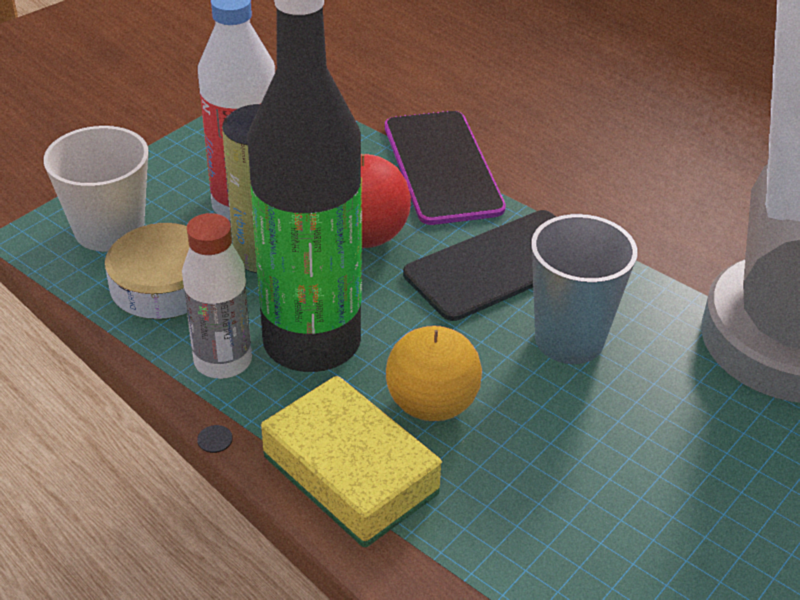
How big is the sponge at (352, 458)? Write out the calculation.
Real span ≈ 11.2 cm
Opposite edges: (292, 403), (412, 513)
Span in the image = sqrt((412 - 292)^2 + (513 - 403)^2) = 163 px
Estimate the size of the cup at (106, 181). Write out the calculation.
Real span ≈ 9.4 cm
Opposite edges: (84, 128), (128, 231)
Span in the image = sqrt((128 - 84)^2 + (231 - 128)^2) = 112 px
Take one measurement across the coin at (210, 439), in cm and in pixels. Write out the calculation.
Real span ≈ 2.5 cm
Opposite edges: (197, 439), (232, 439)
Span in the image = 232 - 197 = 35 px
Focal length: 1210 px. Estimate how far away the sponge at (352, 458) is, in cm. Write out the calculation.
Distance from the camera = focal length * real span / span in the image = 1210 * 11.2 / 163 = 83.1 cm
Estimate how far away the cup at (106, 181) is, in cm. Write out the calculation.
Distance from the camera = focal length * real span / span in the image = 1210 * 9.4 / 112 = 101.6 cm
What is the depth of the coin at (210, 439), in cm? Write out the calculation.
Distance from the camera = focal length * real span / span in the image = 1210 * 2.5 / 35 = 86.4 cm
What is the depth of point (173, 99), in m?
1.175
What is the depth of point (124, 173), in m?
1.020
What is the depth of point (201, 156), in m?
1.105
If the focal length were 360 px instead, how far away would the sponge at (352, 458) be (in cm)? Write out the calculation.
Distance from the camera = focal length * real span / span in the image = 360 * 11.2 / 163 = 24.7 cm
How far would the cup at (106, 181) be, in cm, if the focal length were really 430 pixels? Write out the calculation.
Distance from the camera = focal length * real span / span in the image = 430 * 9.4 / 112 = 36.1 cm
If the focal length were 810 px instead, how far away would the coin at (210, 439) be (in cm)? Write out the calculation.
Distance from the camera = focal length * real span / span in the image = 810 * 2.5 / 35 = 57.9 cm
